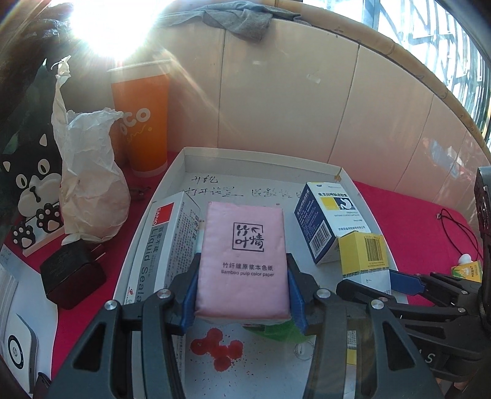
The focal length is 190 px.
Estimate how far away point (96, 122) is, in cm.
11.3
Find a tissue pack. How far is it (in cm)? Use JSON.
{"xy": [242, 261], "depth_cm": 9.8}
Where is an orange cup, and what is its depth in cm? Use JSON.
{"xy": [141, 116], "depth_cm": 18.8}
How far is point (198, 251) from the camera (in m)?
0.16
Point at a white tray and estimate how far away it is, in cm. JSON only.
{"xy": [261, 158], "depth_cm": 26.7}
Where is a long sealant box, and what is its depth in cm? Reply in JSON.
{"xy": [166, 239], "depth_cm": 13.2}
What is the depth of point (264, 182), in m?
0.28
